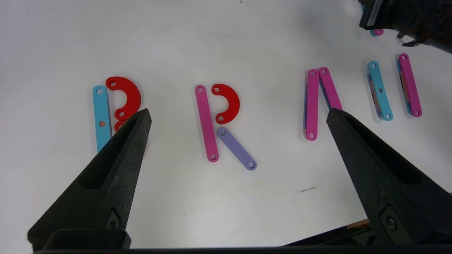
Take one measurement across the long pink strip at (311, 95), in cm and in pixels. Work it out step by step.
Real span: about 13.2 cm
Endpoints: (311, 140), (312, 69)
Apparent span = sqrt((312 - 311)^2 + (140 - 69)^2) = 71 px
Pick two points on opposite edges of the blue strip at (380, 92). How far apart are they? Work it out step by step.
Real span: about 11.9 cm
Endpoints: (371, 61), (388, 120)
Apparent span = sqrt((388 - 371)^2 + (120 - 61)^2) = 61 px
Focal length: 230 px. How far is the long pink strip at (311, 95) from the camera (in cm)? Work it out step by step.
Depth = focal length * real span / apparent span = 230 * 13.2 / 71 = 42.8 cm
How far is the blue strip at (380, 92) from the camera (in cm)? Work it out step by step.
Depth = focal length * real span / apparent span = 230 * 11.9 / 61 = 44.9 cm
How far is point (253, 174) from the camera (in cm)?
37.5
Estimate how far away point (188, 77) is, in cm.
38.6
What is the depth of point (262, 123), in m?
0.39
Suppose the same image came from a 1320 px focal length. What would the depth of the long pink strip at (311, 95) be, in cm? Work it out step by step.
Depth = focal length * real span / apparent span = 1320 * 13.2 / 71 = 245.4 cm
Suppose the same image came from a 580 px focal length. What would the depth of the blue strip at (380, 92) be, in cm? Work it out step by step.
Depth = focal length * real span / apparent span = 580 * 11.9 / 61 = 113.1 cm
